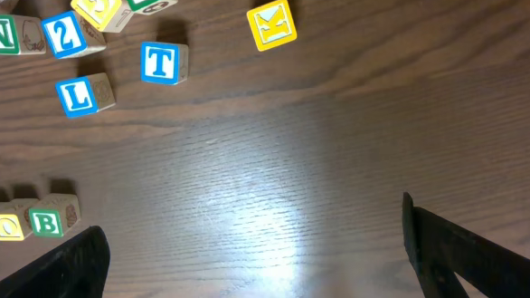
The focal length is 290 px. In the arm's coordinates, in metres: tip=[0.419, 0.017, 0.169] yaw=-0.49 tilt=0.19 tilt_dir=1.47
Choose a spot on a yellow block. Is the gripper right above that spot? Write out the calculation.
Yellow block: at (97, 3)
Spot straight below the gripper: (261, 123)
Error right in the picture ≈ -0.124 m
Error up in the picture ≈ 0.098 m
Picture right, in the arm's axes = (cos(yaw), sin(yaw)) = (cos(-0.49), sin(-0.49)) = (0.882, -0.471)
Picture up, in the arm's axes = (-sin(yaw), cos(yaw)) = (0.471, 0.882)
Move = error right × picture right + error up × picture up = -0.124 × (0.882, -0.471) + 0.098 × (0.471, 0.882) = (-0.063, 0.145) m
New position = tip + move = (0.419, 0.017) + (-0.063, 0.145) = (0.356, 0.162) m
Length of the move = √((-0.063)² + 0.145²) = 0.158 m
Lined up (within 0.02 m)? 0.158 ≥ 0.02, so no
